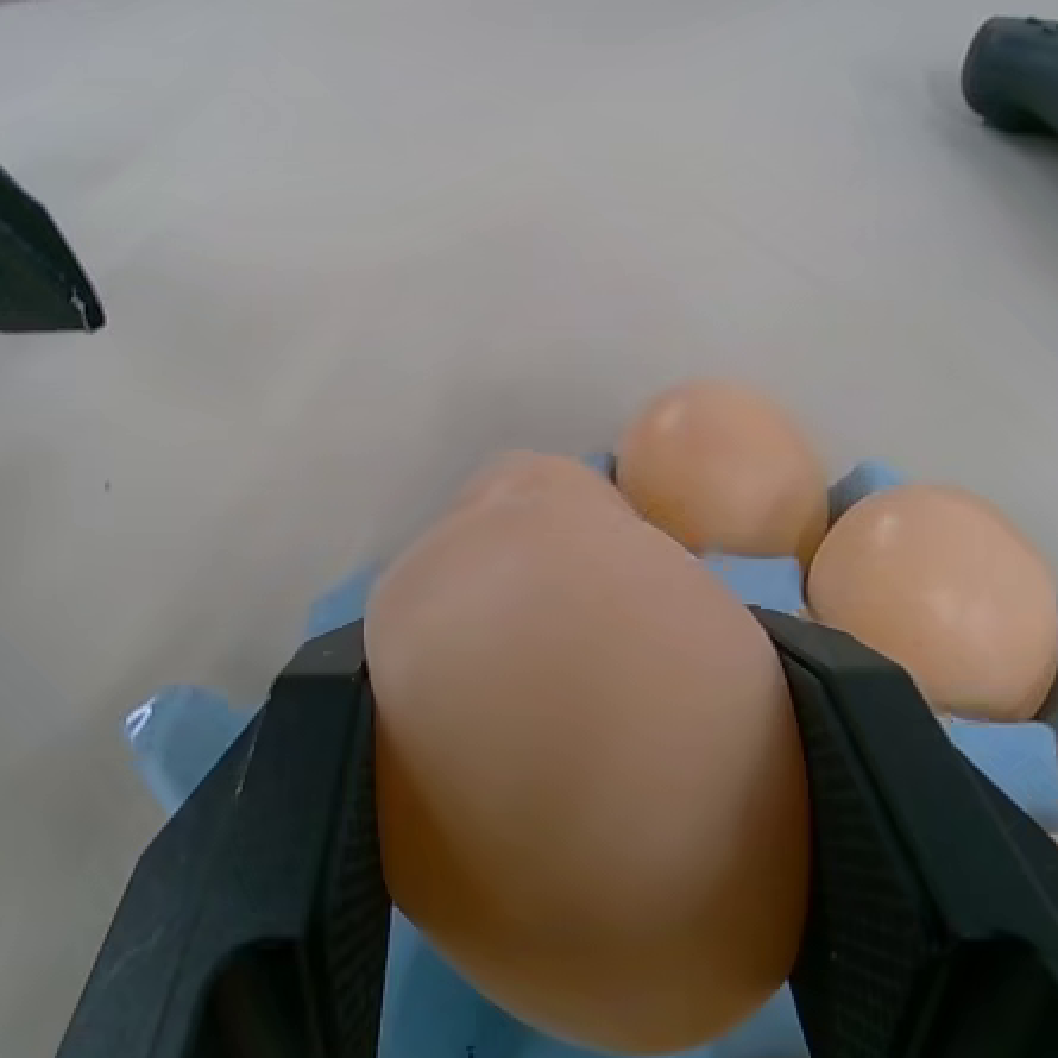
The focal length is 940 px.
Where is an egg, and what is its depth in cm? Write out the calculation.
Pixel: (921, 571)
Edges: (843, 516), (1055, 674)
Size in the image = √((1055 − 843)² + (674 − 516)²) = 264 px
Real size ≈ 4.4 cm
Depth = focal length × real size / size in the image = 940 × 4.4 / 264 = 15.7 cm
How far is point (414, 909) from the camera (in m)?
0.075
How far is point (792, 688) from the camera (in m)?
0.077
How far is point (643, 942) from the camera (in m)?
0.069
